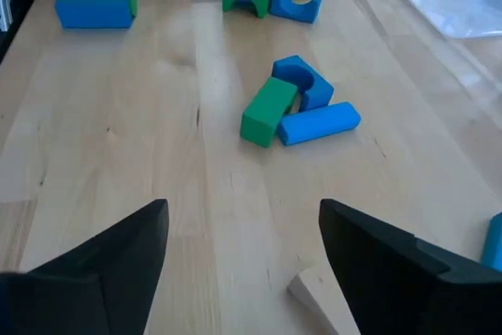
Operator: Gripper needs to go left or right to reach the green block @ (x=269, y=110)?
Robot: Right
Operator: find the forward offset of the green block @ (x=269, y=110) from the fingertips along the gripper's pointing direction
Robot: 17.0 cm
